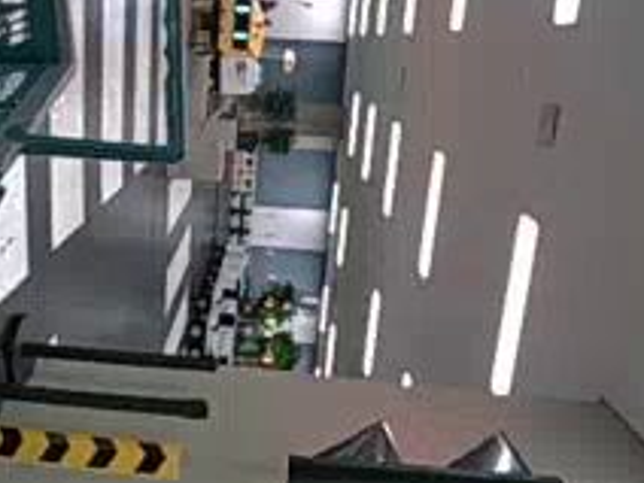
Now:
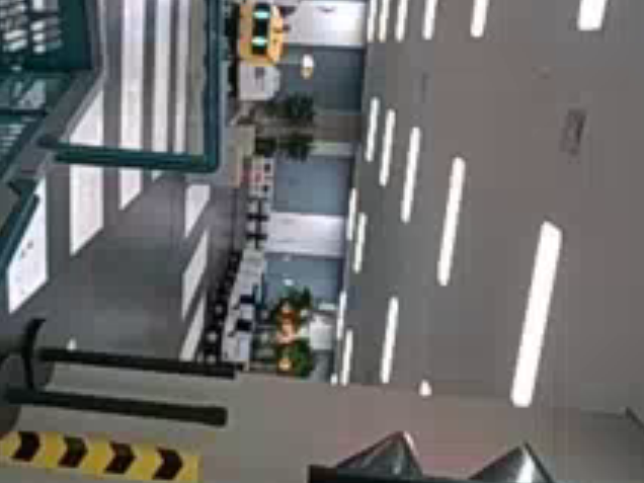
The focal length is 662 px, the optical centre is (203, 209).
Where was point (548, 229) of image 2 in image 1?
[525, 221]
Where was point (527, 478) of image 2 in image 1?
[503, 465]
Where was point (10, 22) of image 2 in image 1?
out of view
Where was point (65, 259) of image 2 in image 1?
[45, 255]
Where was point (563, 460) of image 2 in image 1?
[539, 448]
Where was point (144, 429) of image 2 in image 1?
[126, 423]
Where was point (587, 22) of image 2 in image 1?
[563, 17]
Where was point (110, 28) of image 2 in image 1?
[89, 22]
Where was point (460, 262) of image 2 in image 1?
[439, 255]
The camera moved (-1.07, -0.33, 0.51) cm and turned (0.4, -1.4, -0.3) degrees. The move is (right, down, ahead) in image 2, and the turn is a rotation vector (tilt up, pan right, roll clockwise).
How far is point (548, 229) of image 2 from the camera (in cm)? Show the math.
Same point in image 1: (525, 221)
Lens distortion: small
With the camera's turn undone = (525, 221) rotated by (-0.4, 1.4, 0.3) degrees = (545, 228)
Disparity in x = 545 - 548 = -3 px, too small to triangulate
Estimated depth ~ 400.8 cm
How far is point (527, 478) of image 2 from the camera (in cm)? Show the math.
Same point in image 1: (503, 465)
Lens distortion: small
With the camera's turn undone = (503, 465) rotated by (-0.4, 1.4, 0.3) degrees = (522, 475)
Disparity in x = 522 - 527 = -5 px, too small to triangulate
Estimated depth ~ 180.2 cm
